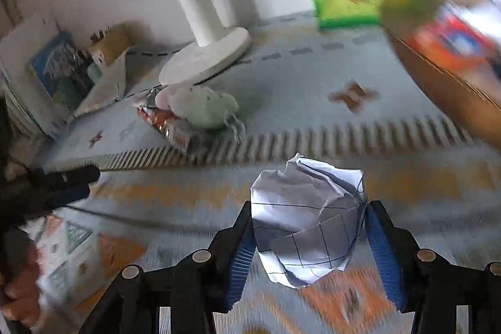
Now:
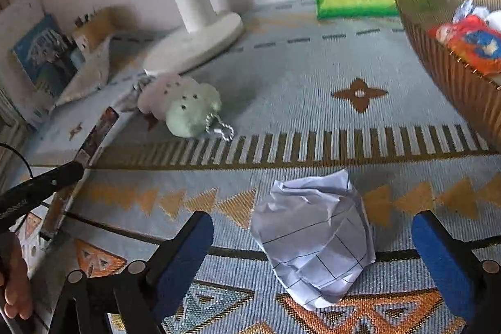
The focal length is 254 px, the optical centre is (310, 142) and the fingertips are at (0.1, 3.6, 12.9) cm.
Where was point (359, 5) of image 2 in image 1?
[356, 15]
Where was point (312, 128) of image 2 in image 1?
[312, 128]
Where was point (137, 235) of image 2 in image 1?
[158, 227]
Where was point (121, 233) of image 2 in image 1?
[142, 226]
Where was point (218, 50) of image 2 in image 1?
[228, 63]
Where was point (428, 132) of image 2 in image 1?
[414, 126]
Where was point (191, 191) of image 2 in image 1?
[206, 186]
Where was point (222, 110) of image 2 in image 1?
[236, 111]
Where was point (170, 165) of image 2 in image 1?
[187, 164]
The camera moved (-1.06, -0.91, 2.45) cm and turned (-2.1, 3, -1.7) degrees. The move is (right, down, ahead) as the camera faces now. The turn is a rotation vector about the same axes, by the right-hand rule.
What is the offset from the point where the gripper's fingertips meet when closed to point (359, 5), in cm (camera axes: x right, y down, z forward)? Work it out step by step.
In image 1: (356, 15)
Lens distortion: too large to triangulate
Depth by eye: about 27.1 cm
Right of the camera: about 6.0 cm
Down from the camera: about -16.6 cm
Offset = (right, down, depth) - fingertips = (6.0, -16.6, 27.1) - (0.1, 3.6, 12.9) = (5.9, -20.2, 14.2) cm
Between the fingers? no
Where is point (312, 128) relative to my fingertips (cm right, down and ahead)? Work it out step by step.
In image 1: (312, 128)
Lens distortion: small
Corrected for the turn = (312, 128) rotated by (2.1, -3, 1.7) degrees = (299, 118)
Shift in x = 299 - 312 = -13 px
Pixels from centre = 299 - 310 = -11 px
Depth = (focal length * move right - pixels from centre * move ahead) / shift = (254 * (-1.06) - (-11) * 2.45) / (-13) = (-269.24 - (-26.95)) / (-13) = -242.29 / (-13) = 18.6 cm
Right of the camera = (x - centre x) * depth / focal length = (312 - 310) * 18.6 / 254 = 0.1 cm
Down from the camera = (y - centre y) * depth / focal length = (128 - 142) * 18.6 / 254 = -1.0 cm
Offset = (right, down, depth) - fingertips = (0.1, -1.0, 18.6) - (0.1, 3.6, 12.9) = (0.0, -4.6, 5.7) cm
Between the fingers? no
